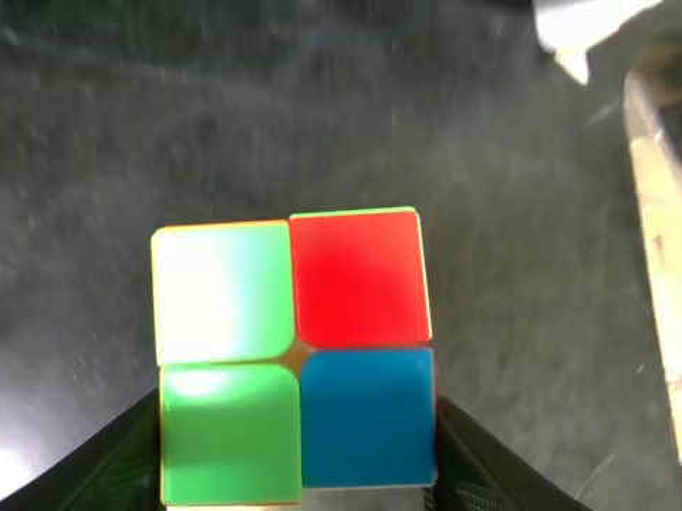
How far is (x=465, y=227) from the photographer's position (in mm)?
266

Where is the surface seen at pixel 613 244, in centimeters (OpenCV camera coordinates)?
(16.6, -0.6, 30.1)

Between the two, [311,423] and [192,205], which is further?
[192,205]

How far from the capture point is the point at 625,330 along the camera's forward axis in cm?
29.0

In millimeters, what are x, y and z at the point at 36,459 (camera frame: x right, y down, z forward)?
(-121, 81, 173)

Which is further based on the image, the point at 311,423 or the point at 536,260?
the point at 536,260

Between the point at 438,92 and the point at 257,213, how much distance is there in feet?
0.440

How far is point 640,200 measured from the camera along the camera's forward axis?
1.041 feet

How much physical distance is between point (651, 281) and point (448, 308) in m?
0.147

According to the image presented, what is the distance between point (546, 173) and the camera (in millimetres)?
294

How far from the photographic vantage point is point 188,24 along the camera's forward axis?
0.233m

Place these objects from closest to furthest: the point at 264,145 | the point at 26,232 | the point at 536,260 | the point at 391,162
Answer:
the point at 26,232 → the point at 264,145 → the point at 391,162 → the point at 536,260

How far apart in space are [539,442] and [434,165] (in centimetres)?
15.9

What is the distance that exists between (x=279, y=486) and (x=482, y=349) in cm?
18.9

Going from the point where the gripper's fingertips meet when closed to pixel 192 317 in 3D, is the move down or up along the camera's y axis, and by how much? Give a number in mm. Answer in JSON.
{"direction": "up", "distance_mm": 19}

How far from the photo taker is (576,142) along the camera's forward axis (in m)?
0.308

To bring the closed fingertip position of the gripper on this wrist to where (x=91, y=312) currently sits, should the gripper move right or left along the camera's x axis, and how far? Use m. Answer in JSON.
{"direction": "left", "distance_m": 0.098}

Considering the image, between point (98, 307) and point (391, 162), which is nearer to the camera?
point (98, 307)

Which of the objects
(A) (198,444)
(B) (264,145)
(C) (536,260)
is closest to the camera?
(A) (198,444)

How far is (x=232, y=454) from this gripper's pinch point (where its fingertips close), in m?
0.027

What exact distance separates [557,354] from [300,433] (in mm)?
224

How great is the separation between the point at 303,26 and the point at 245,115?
0.066 meters

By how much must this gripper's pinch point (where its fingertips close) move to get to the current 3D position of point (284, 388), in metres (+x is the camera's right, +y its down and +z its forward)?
(-0.002, -0.006, -0.011)

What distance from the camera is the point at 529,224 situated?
0.925ft

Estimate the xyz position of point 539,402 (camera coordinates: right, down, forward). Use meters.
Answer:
(0.106, 0.079, 0.259)

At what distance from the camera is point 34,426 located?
0.574 ft

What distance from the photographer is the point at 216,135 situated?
0.741 feet
